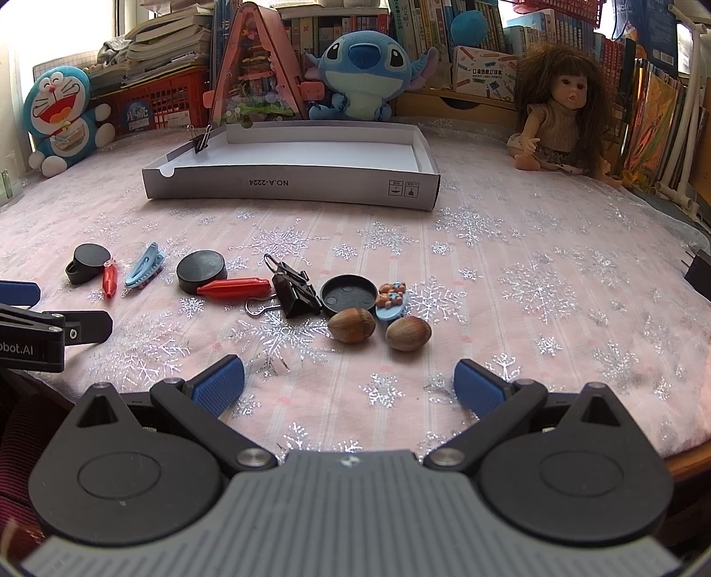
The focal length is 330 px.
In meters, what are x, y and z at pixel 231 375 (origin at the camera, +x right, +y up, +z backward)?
(-0.050, -0.039, -0.127)

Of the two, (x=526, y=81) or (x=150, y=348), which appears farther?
(x=526, y=81)

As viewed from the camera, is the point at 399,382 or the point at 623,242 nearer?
the point at 399,382

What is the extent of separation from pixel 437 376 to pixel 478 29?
2.008ft

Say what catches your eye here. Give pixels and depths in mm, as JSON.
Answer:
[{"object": "black binder clip", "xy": [295, 289], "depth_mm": 179}, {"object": "black lid", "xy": [349, 294], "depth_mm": 195}, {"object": "doll", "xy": [560, 111], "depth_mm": 410}, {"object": "blue bear clip", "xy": [391, 302], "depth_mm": 178}]

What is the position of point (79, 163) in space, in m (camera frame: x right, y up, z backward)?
(-0.577, 0.253, -0.492)

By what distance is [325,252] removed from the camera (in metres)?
0.23

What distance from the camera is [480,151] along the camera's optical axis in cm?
47.8

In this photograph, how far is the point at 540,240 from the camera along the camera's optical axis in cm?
26.0

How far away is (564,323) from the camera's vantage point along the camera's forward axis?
18.0cm

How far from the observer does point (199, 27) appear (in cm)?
45.0

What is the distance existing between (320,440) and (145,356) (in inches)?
4.03

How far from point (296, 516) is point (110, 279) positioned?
221 mm

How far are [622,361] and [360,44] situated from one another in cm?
50.0

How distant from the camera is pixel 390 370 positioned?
0.16 m

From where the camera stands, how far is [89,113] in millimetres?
488

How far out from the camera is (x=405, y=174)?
0.27 metres

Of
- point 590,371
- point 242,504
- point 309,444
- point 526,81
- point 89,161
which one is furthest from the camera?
point 89,161
